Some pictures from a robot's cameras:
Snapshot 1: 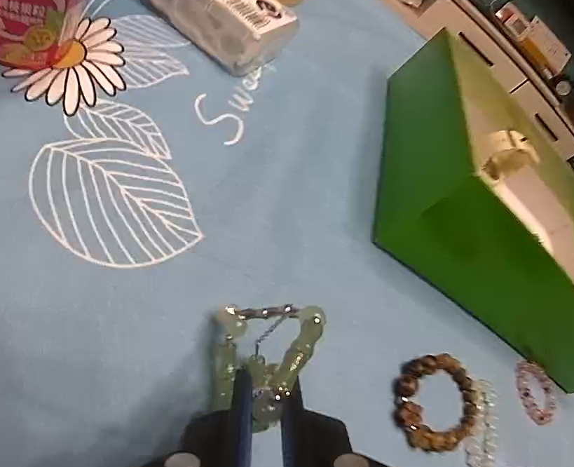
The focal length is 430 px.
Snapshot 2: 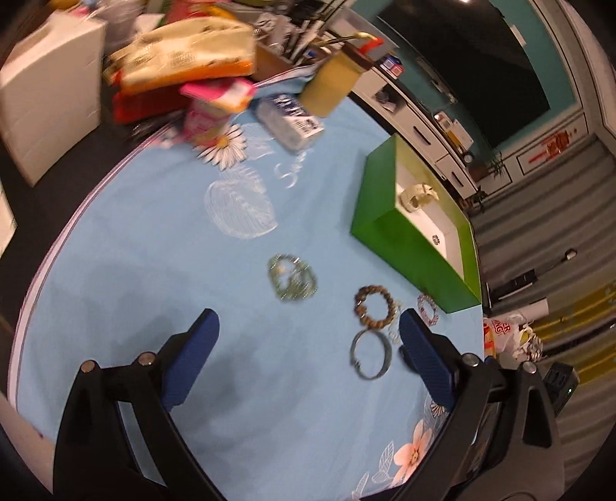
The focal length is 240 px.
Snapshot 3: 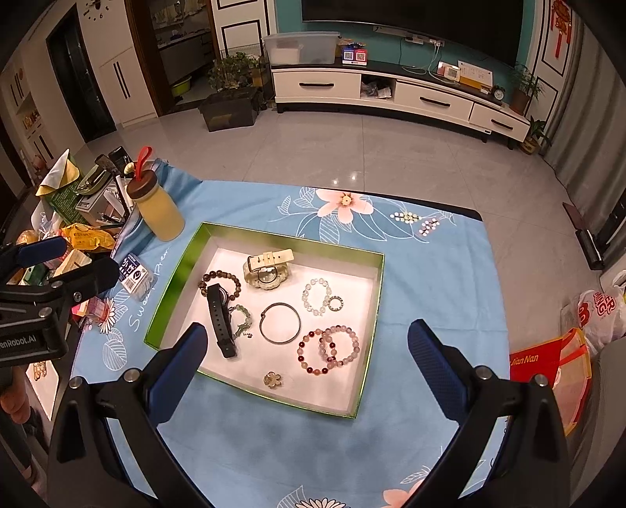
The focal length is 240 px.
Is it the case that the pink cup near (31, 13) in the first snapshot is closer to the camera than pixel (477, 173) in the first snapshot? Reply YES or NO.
YES.
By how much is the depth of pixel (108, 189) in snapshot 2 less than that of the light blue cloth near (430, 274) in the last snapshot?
21.7 cm.
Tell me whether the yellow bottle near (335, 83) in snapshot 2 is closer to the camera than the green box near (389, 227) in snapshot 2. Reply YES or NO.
NO.
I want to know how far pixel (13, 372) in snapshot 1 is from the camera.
~11.0 cm.
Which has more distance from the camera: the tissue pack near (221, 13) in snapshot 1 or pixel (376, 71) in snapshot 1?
Pixel (376, 71) in snapshot 1.
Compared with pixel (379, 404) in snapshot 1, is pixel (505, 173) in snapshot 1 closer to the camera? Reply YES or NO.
NO.
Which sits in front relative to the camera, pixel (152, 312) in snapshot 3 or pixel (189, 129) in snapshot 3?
Pixel (152, 312) in snapshot 3.
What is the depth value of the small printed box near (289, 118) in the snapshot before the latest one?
~26.7 cm.
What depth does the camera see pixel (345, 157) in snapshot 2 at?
~36.4 cm.
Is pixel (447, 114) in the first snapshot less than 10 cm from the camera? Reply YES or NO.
NO.
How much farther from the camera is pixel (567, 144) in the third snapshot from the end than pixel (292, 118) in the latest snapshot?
46.4 cm.
